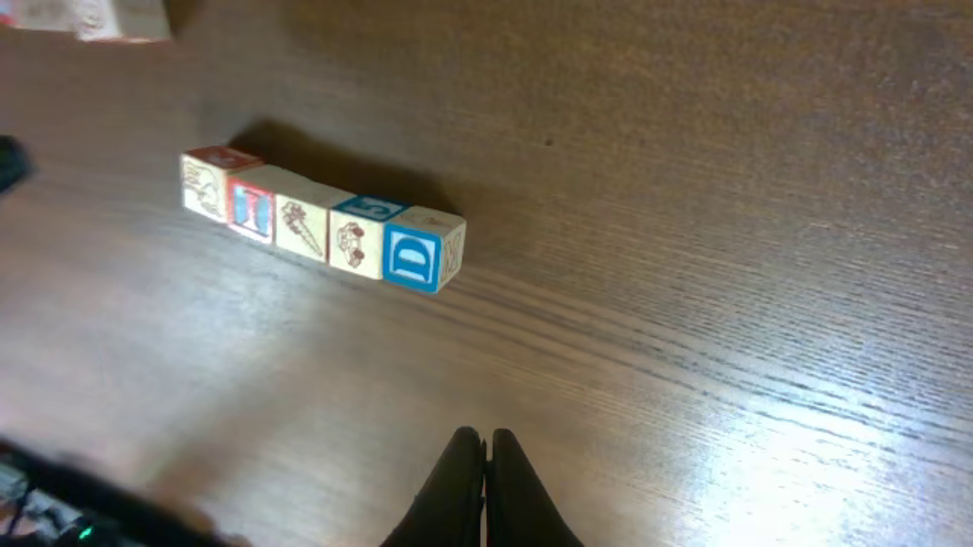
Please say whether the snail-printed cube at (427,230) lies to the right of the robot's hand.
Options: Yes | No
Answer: No
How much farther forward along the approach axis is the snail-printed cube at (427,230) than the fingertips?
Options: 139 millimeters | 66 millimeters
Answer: 139 millimeters
